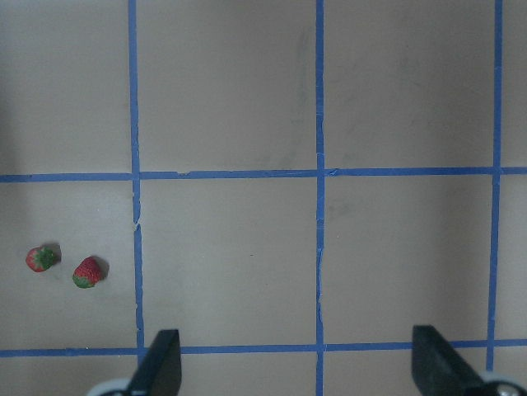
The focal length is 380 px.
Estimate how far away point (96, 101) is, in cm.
49.5
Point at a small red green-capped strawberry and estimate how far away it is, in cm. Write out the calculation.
Position in the image: (88, 274)
Opposite edges: (79, 265), (96, 282)
Apparent size = sqrt((96 - 79)**2 + (282 - 265)**2) = 24 px
True size ~ 3.0 cm
Depth = focal length * true size / apparent size = 380 * 3.0 / 24 = 47.5 cm
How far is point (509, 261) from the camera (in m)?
0.521
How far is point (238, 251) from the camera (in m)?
0.513
